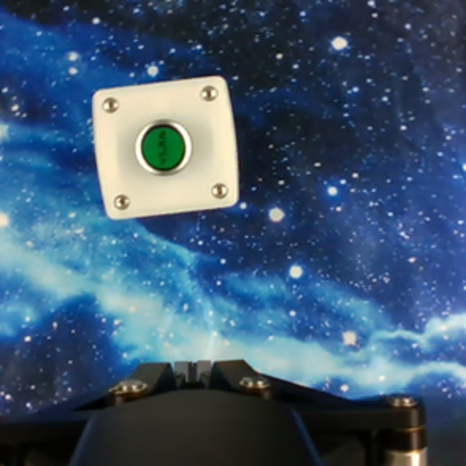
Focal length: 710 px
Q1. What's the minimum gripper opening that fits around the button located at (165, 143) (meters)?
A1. About 0.026 meters

